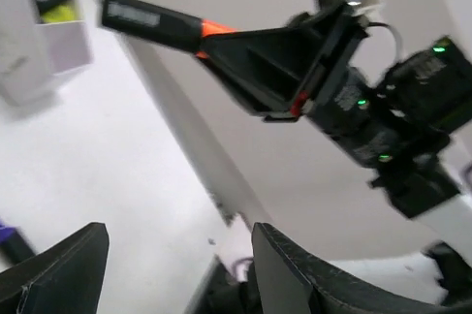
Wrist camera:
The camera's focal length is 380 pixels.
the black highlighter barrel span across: 0.024 metres.
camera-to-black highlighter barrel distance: 0.256 metres.
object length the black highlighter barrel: 0.070 metres.
